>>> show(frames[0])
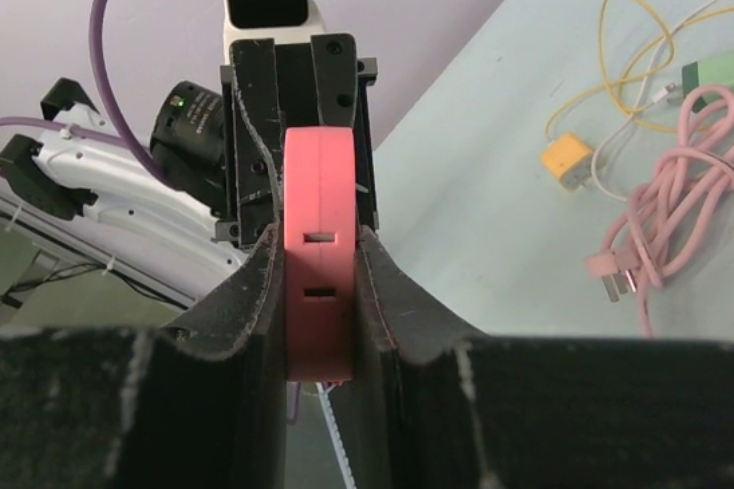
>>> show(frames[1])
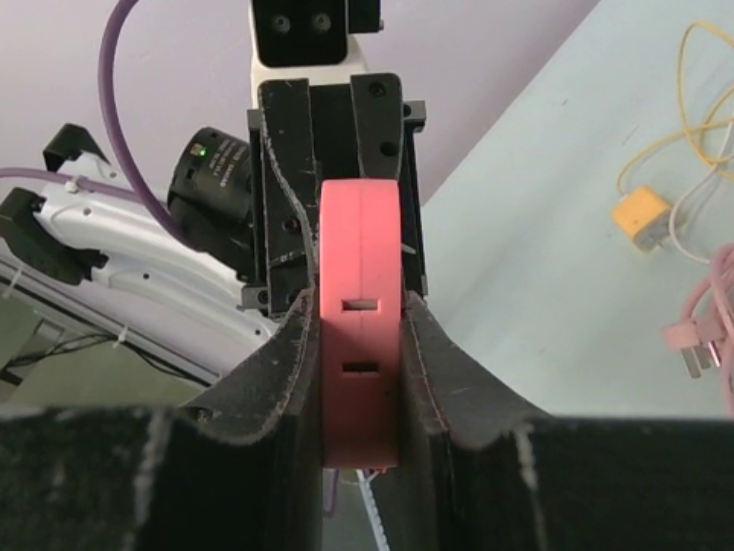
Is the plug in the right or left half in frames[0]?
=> right
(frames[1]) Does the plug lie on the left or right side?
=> right
